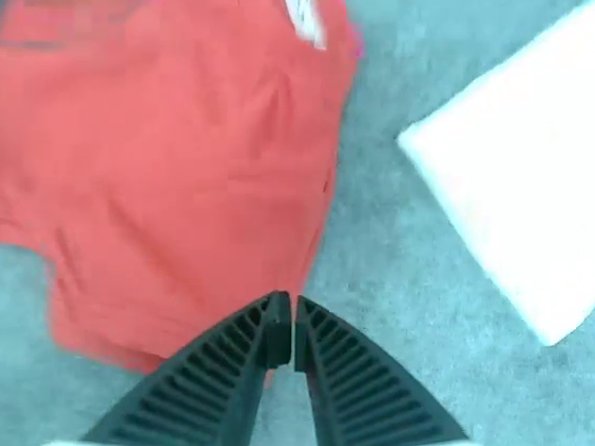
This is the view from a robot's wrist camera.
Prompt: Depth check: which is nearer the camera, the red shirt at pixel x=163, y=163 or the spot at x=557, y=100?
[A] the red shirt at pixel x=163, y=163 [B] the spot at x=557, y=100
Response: A

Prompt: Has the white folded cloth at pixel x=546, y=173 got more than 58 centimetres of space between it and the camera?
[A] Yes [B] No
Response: B

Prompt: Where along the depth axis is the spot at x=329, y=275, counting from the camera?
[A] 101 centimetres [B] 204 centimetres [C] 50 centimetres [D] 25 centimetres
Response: D

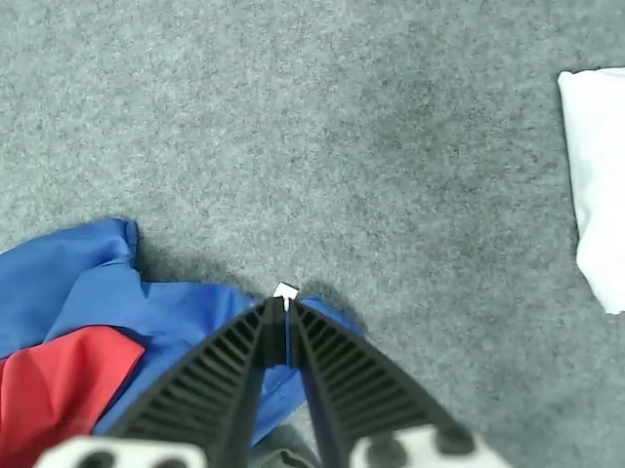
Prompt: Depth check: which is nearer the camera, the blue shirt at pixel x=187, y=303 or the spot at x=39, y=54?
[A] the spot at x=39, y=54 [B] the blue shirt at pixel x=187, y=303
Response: B

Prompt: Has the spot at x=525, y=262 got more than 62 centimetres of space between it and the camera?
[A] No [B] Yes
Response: A

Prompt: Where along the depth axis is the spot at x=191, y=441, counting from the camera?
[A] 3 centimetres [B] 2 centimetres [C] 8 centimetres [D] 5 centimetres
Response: C

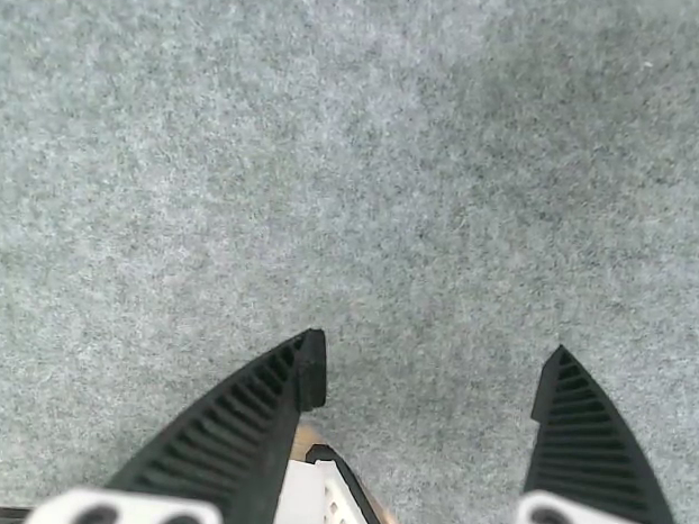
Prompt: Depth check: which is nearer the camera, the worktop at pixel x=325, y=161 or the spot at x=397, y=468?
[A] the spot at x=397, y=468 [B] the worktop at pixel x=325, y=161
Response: B

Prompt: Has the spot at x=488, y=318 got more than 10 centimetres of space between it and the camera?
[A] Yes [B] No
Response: A

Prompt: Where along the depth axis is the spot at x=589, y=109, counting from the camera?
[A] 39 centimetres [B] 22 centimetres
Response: B

